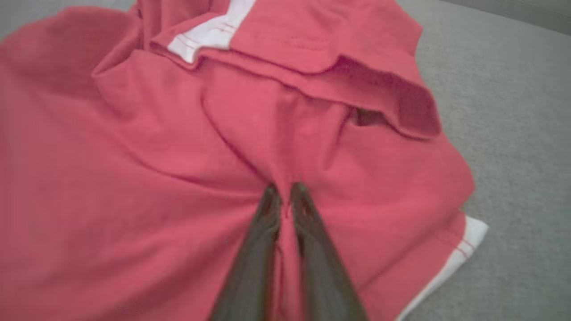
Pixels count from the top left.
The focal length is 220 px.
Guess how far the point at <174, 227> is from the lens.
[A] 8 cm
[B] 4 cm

A

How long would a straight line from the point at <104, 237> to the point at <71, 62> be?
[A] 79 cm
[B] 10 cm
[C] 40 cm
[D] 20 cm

B

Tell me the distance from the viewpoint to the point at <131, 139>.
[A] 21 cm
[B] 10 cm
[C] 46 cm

B

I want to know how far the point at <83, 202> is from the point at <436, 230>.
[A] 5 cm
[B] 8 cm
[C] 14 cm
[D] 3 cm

C

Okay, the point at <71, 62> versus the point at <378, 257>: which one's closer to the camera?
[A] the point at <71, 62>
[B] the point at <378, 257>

B

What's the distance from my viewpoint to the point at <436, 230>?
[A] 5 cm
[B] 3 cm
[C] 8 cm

C

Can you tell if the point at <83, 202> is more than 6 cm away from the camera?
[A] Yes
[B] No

A

